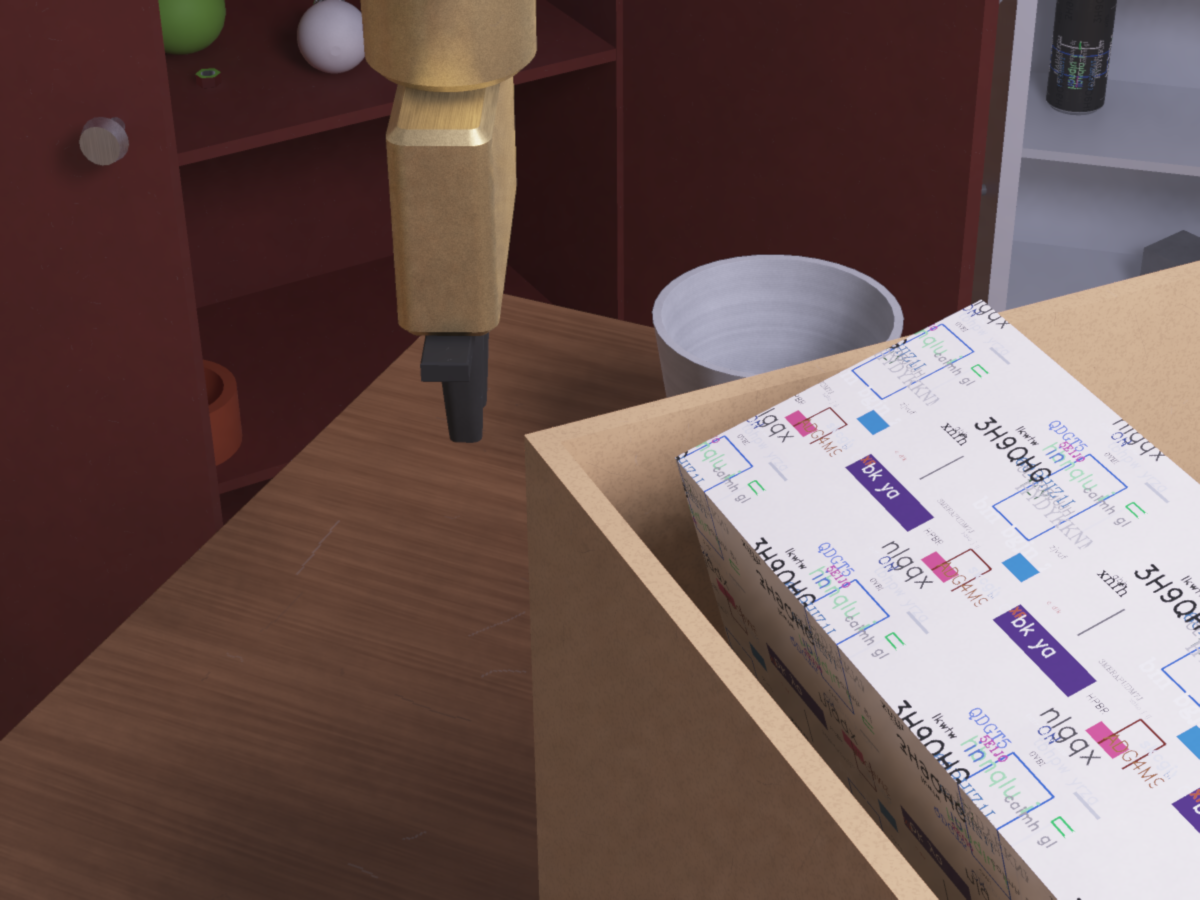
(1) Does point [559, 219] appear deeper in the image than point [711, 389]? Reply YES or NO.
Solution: YES.
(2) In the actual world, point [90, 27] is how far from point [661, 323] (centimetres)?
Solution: Roughly 61.6 centimeters.
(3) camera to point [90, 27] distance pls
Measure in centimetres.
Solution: 127.3 centimeters or so.
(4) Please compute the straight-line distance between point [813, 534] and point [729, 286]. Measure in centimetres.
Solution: Straight line: 40.7 centimeters.
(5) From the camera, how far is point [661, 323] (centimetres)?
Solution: Looks like 77.6 centimeters.
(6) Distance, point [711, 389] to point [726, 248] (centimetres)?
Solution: About 124.5 centimeters.
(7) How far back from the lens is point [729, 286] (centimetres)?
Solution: Maybe 81.5 centimeters.
